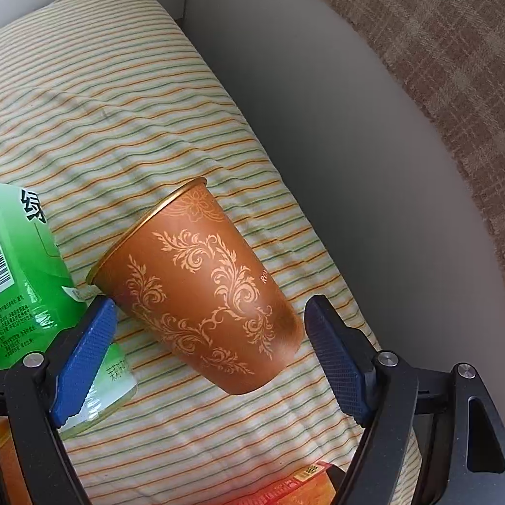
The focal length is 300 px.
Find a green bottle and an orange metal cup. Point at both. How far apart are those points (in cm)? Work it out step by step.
Green bottle: at (16, 278), depth ≈ 9.8 cm
Orange metal cup: at (182, 270), depth ≈ 10.5 cm
Offset across the image ≈ 6.7 cm
Depth offset = 10.5 - 9.8 = 0.7 cm
Distance = sqrt(offset across the image^2 + depth offset^2) = sqrt(6.7^2 + 0.7^2) = 6.7 cm
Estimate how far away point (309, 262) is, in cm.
17.3
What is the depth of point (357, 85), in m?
0.203
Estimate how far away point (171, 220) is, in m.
0.105
